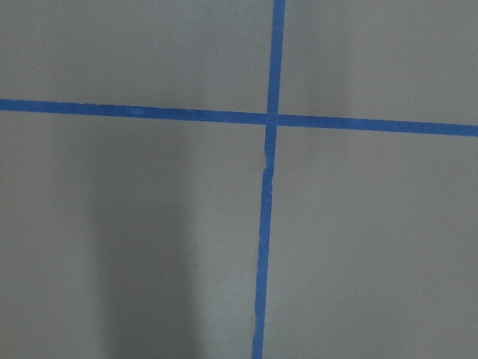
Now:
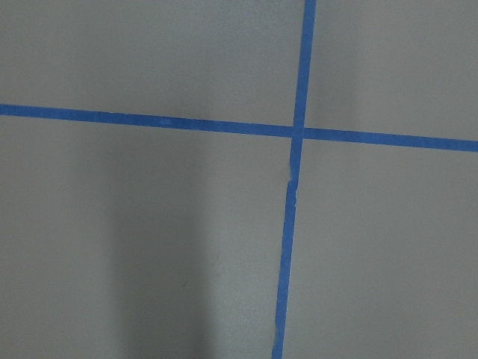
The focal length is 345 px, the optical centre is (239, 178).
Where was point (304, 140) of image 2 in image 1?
[278, 127]
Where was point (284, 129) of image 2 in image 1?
[258, 117]
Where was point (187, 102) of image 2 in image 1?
[158, 92]
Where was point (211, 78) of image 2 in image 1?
[183, 67]
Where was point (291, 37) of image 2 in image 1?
[262, 22]
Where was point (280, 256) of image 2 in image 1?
[258, 244]
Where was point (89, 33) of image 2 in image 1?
[57, 23]
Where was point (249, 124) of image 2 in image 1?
[223, 112]
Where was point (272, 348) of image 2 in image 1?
[252, 337]
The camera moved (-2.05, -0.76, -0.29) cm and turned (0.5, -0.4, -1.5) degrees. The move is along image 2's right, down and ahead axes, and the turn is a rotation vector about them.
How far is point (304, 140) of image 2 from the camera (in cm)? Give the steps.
In image 1: (278, 127)
Lens distortion: small
Corrected for the turn = (278, 127) rotated by (-0.5, 0.4, 1.5) degrees = (282, 131)
Parallax in x = 282 - 304 = -22 px
Pixels from centre = 282 - 239 = 43 px
Depth = (focal length * move right - pixels from centre * move ahead) / parallax = (345 * (-2.05) - 43 * (-0.29)) / (-22) = (-707.25 - (-12.47)) / (-22) = -694.78 / (-22) = 31.6 cm
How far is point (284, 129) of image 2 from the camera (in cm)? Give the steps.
In image 1: (258, 117)
Lens distortion: small
Corrected for the turn = (258, 117) rotated by (-0.5, 0.4, 1.5) degrees = (262, 121)
Parallax in x = 262 - 284 = -22 px
Pixels from centre = 262 - 239 = 23 px
Depth = (focal length * move right - pixels from centre * move ahead) / parallax = (345 * (-2.05) - 23 * (-0.29)) / (-22) = (-707.25 - (-6.67)) / (-22) = -700.58 / (-22) = 31.8 cm
